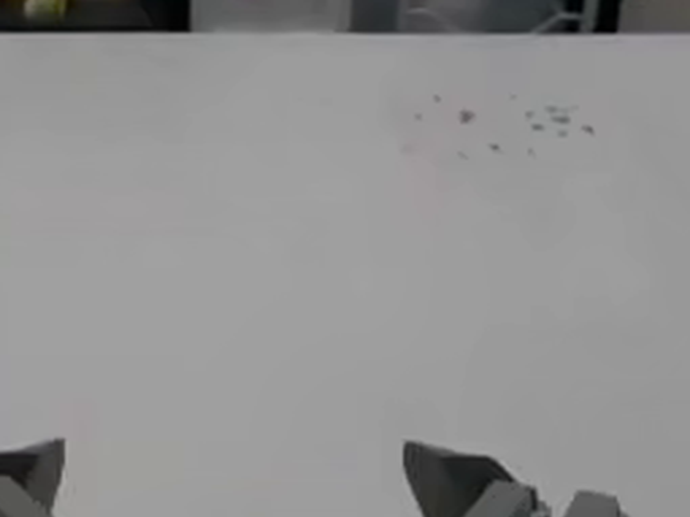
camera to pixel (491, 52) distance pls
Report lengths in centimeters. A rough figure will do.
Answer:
about 65 cm
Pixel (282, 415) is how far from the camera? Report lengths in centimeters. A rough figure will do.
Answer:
about 33 cm
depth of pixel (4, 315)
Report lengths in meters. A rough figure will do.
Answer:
about 0.37 m
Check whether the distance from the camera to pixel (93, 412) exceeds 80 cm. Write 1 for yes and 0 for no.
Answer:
0
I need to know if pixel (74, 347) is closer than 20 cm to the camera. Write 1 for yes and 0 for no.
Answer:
0
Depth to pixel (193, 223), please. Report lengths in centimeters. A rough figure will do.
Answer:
about 44 cm
